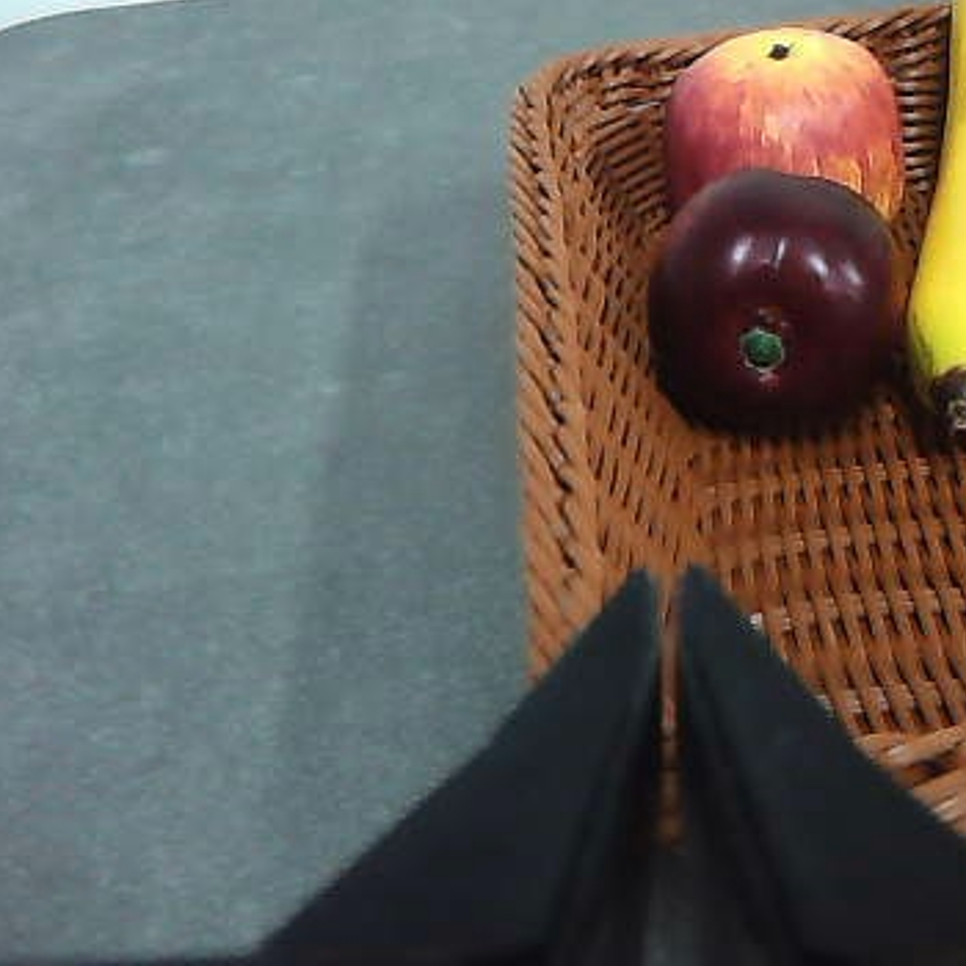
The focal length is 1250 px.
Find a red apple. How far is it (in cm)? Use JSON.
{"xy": [779, 97], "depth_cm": 33.7}
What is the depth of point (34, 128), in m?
0.547
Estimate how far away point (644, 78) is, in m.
0.403
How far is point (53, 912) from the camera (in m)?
0.229
